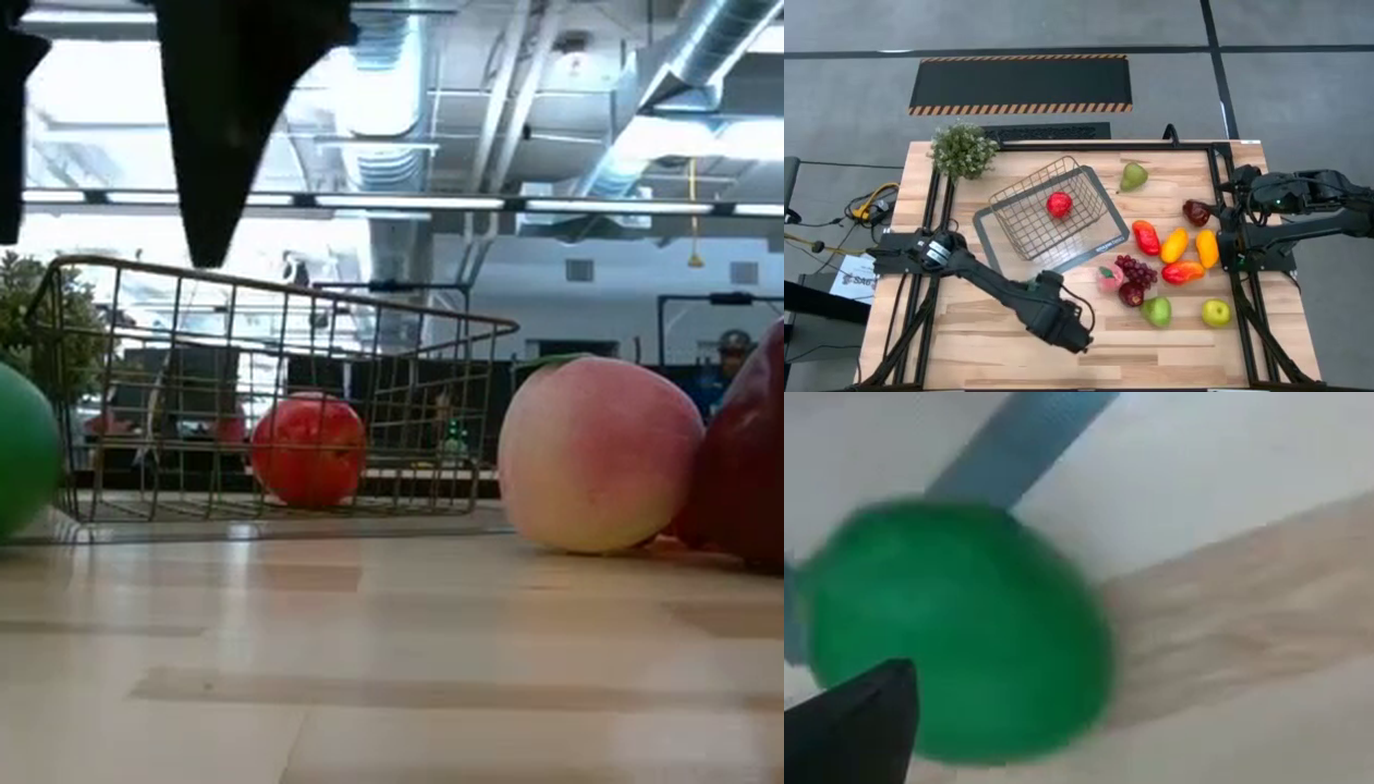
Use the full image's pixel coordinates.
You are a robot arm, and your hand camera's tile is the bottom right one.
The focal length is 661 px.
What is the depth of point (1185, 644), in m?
0.203
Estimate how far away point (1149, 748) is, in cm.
20.7
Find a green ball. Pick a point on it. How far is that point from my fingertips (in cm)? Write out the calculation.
Where the fingertips would meet: pixel (1154, 687), depth ≈ 11.0 cm
Green ball: pixel (958, 633), depth ≈ 15.5 cm
Forward = object depth − fingertip depth = 15.5 − 11.0 = 4.5 cm
Right of the fingertips ≈ -4.2 cm
Down from the fingertips ≈ -0.5 cm
Distance = √(forward² + right² + down²) = √(4.5² + (-4.2)² + (-0.5)²) = 6.2 cm
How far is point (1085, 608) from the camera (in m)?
0.175
